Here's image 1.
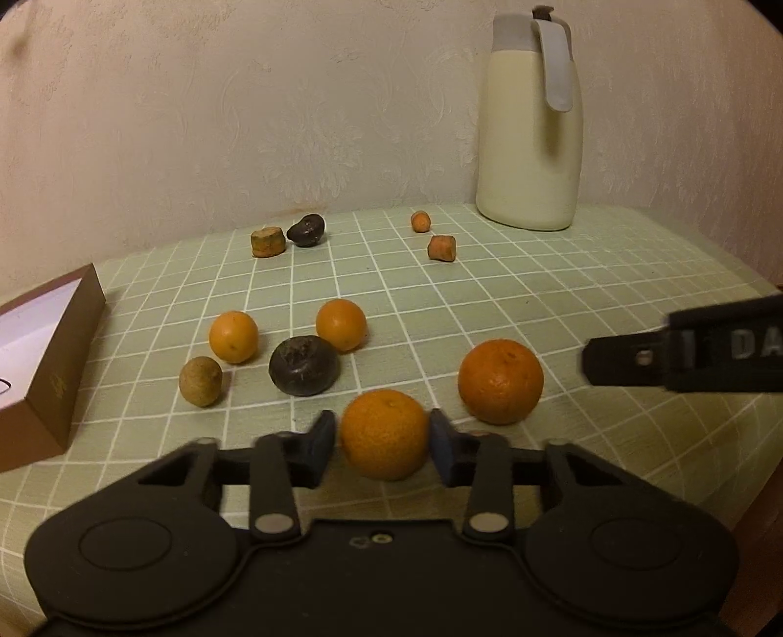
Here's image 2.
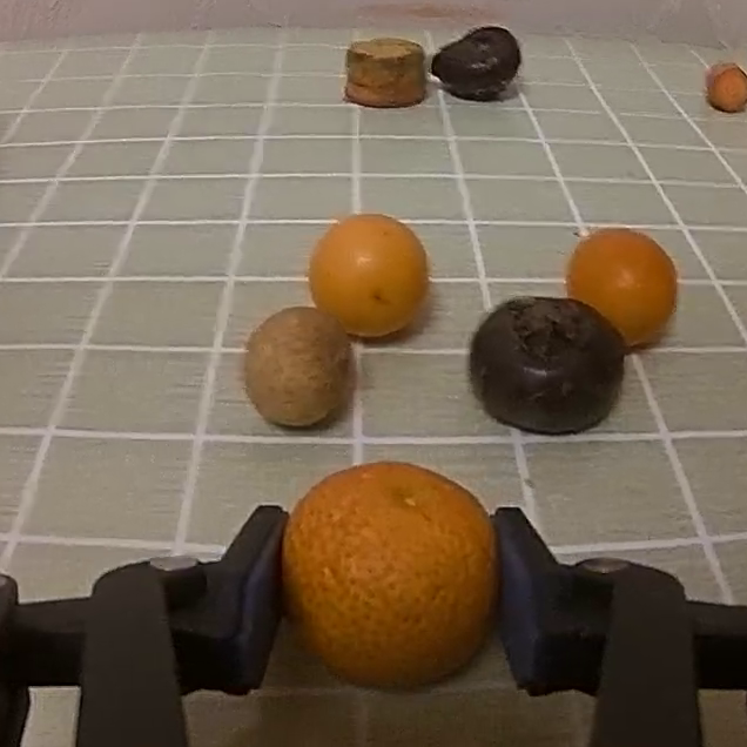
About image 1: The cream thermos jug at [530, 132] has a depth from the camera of 33 cm.
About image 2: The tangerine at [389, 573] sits 13 cm from the camera.
